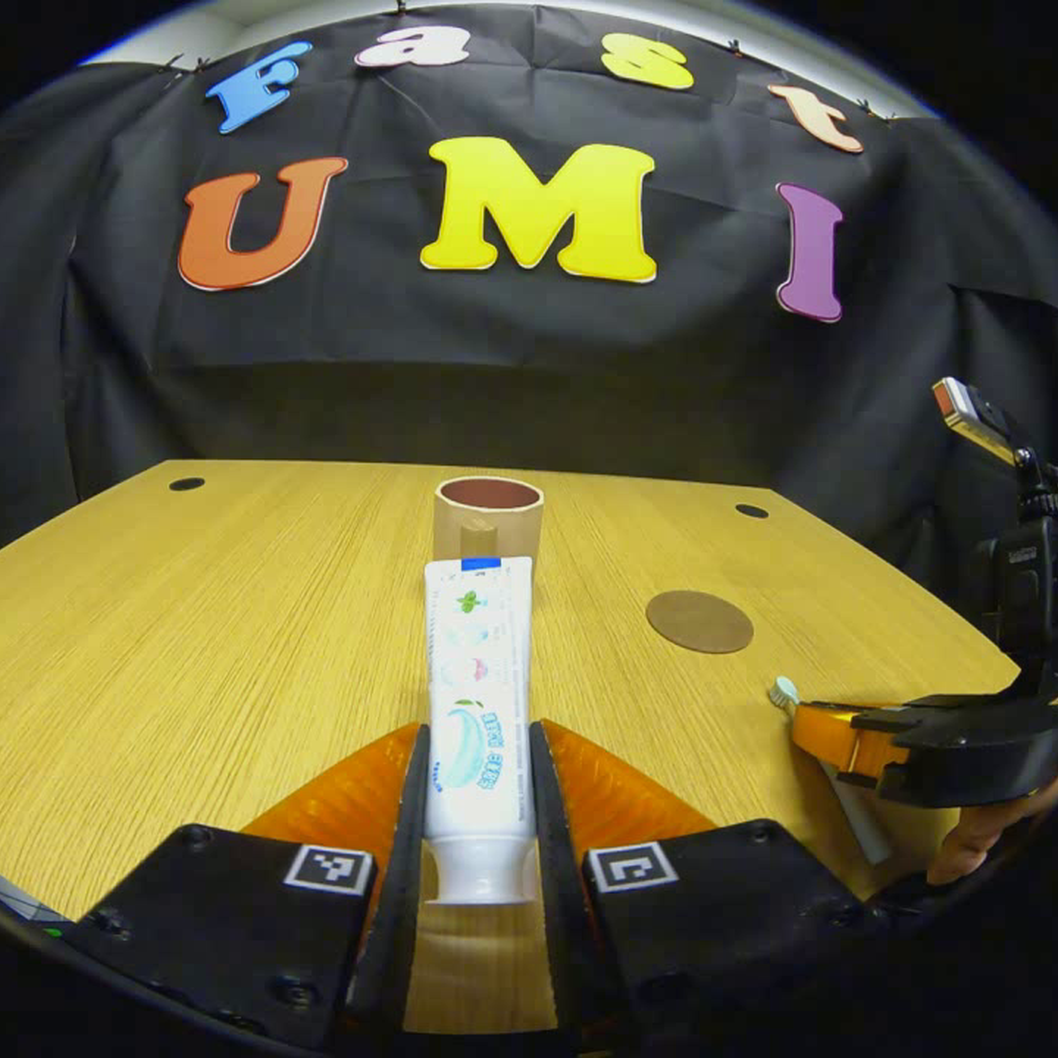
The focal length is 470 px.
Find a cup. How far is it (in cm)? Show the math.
Location: (504, 519)
Endpoints: (435, 517), (540, 519)
Apparent size = sqrt((540 - 435)^2 + (519 - 517)^2) = 105 px
Physical size: about 6.3 cm
Distance from the camera = focal length * physical size / apparent size = 470 * 6.3 / 105 = 28.2 cm
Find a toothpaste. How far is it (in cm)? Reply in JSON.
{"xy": [478, 817], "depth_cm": 10.3}
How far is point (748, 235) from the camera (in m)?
0.476
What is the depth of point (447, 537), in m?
0.288
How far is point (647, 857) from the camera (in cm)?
6.5
